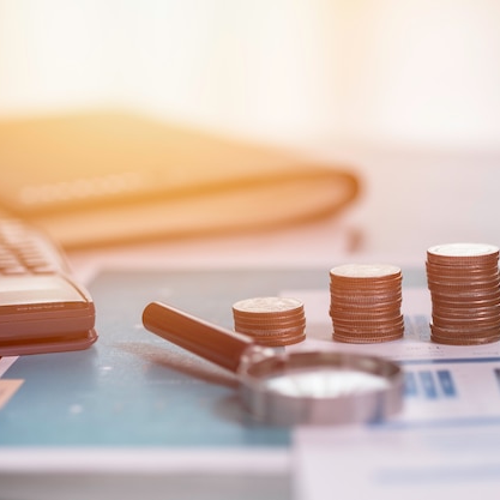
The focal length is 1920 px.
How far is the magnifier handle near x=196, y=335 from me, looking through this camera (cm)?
55.0 centimeters.

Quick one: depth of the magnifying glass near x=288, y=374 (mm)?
512 millimeters.

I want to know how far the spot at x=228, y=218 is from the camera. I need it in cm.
83.2 centimeters.

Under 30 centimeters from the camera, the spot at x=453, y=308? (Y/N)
N.

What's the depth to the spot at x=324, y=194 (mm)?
849 millimeters.

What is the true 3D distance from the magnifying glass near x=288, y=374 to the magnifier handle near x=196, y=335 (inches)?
1.9 inches.

